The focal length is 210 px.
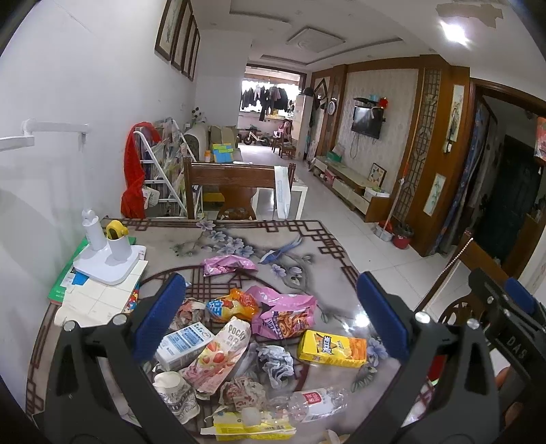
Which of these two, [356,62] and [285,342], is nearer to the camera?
[285,342]

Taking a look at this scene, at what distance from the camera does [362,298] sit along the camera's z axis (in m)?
0.102

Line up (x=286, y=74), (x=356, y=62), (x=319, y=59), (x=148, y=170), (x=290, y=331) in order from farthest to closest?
(x=286, y=74) → (x=319, y=59) → (x=356, y=62) → (x=148, y=170) → (x=290, y=331)

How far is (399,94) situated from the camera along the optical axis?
2.152 meters

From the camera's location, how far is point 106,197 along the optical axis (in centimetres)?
68.7

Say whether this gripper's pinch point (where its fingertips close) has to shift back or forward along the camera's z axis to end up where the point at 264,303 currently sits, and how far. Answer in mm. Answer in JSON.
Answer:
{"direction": "forward", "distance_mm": 224}

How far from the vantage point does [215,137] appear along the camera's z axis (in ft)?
10.031

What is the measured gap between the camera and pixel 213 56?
98.95 inches

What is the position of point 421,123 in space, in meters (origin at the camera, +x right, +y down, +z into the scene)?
(1.784, -1.077, 1.858)

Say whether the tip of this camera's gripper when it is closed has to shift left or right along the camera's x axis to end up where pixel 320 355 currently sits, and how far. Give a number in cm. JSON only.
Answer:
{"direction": "right", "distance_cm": 8.9}

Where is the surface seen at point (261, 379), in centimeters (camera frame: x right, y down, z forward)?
(-1.7, 29.3, 28.6)

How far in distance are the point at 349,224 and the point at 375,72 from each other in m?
2.527

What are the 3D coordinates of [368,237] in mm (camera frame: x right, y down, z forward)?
(1118, 266, 2226)

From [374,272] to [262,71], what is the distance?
5.340m

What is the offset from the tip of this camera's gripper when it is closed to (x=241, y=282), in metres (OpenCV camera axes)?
(-0.073, 0.135, 0.367)

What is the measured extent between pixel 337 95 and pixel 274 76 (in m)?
2.206

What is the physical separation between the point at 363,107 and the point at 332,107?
1.005m

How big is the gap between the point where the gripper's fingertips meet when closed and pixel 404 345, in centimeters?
9.1

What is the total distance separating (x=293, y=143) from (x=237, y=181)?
15.454ft

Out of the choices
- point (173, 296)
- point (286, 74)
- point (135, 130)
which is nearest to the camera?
point (173, 296)

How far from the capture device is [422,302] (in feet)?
1.953

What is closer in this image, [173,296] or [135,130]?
[173,296]

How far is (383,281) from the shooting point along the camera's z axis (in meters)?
1.590

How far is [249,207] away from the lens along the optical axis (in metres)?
0.802

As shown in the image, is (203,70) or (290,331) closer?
(290,331)

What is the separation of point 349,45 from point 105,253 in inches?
143.24

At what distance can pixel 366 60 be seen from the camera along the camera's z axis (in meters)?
2.592
